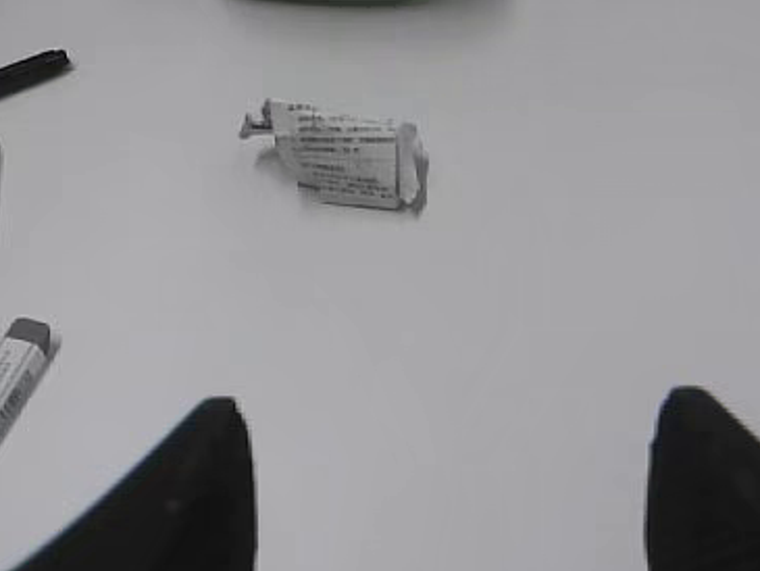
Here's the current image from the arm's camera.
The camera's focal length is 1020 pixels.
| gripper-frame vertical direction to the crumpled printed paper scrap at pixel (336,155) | down |
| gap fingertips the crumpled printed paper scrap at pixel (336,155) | 31.7cm |
